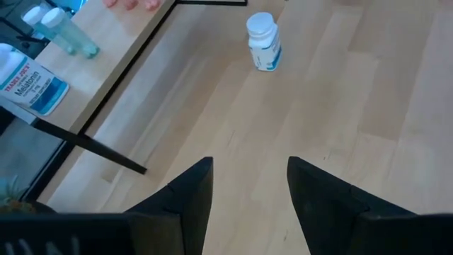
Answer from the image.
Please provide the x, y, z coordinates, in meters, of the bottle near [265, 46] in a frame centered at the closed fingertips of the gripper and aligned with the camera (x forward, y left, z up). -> (0.232, -0.044, 0.143)
